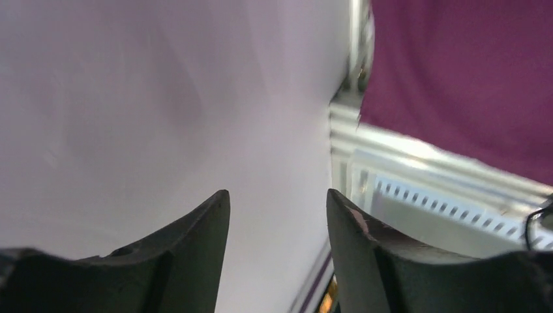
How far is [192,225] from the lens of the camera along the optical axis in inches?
3.60

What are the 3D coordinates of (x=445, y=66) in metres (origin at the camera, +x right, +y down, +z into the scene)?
(0.127, -0.070, 0.215)

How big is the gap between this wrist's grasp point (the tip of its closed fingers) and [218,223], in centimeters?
4.2

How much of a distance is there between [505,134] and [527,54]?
0.068 meters

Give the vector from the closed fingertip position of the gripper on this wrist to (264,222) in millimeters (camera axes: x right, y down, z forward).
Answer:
(-14, 42, 117)

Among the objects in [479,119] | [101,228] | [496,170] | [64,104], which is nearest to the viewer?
[64,104]

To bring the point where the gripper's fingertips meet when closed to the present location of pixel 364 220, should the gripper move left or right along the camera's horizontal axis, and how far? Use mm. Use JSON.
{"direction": "right", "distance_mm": 31}

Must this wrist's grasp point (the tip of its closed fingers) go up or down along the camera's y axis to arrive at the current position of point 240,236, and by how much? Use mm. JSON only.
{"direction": "down", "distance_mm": 48}

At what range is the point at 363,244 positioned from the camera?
0.082m

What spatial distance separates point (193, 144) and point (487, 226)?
0.333m

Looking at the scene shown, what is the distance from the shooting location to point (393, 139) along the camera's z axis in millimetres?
294

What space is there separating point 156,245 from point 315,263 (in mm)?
429

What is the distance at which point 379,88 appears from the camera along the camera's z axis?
262 mm

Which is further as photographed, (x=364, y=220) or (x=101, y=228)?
(x=101, y=228)

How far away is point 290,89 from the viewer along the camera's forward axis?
0.225 metres

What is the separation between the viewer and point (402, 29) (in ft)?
0.708

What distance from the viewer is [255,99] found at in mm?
189

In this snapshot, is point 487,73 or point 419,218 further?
point 419,218

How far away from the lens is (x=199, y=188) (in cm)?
17.0

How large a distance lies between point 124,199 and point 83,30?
7.0 centimetres

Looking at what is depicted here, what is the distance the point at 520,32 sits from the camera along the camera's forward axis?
0.175 meters

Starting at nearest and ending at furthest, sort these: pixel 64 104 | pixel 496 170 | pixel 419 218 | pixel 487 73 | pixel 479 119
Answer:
pixel 64 104, pixel 487 73, pixel 479 119, pixel 496 170, pixel 419 218

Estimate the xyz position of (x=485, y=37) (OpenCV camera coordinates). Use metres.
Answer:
(0.138, -0.081, 0.188)

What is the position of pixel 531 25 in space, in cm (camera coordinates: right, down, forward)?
(15.2, -8.0, 17.0)

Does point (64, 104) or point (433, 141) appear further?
point (433, 141)

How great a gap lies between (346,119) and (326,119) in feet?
0.072

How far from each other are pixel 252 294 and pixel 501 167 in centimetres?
26.6
